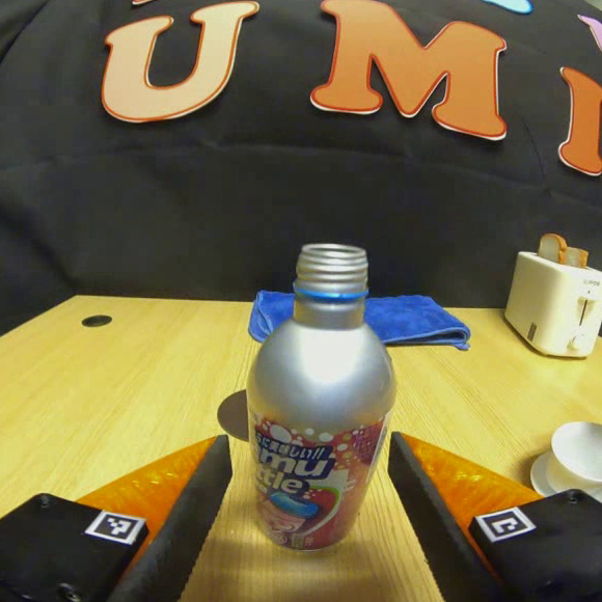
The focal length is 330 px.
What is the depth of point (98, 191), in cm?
45.6
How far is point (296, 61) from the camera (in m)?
0.390
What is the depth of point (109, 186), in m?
0.455
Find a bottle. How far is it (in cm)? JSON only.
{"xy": [321, 388], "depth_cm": 10.5}
